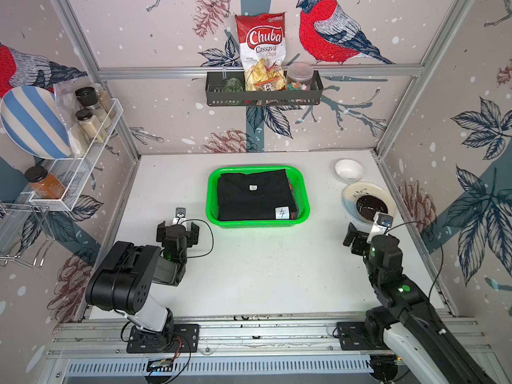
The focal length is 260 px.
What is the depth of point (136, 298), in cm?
46.0
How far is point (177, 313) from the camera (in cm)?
80.1
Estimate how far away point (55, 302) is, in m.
0.758
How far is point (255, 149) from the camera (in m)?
1.270
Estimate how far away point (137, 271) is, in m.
0.477
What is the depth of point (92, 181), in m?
0.954
